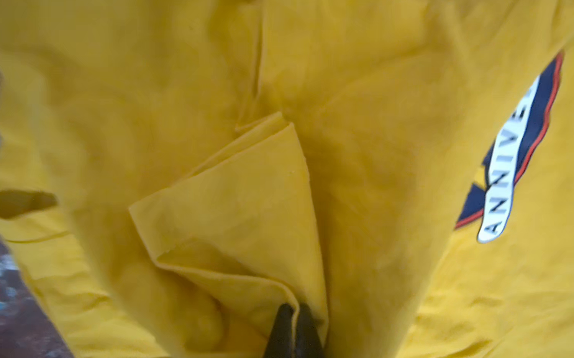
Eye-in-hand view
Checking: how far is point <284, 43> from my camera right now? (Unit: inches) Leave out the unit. 4.7
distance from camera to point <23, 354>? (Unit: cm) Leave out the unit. 17.3
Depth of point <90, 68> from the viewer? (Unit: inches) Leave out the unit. 4.8
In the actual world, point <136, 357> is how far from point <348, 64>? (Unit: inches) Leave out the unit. 8.2
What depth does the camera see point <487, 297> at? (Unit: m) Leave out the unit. 0.188
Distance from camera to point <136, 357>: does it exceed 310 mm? No.
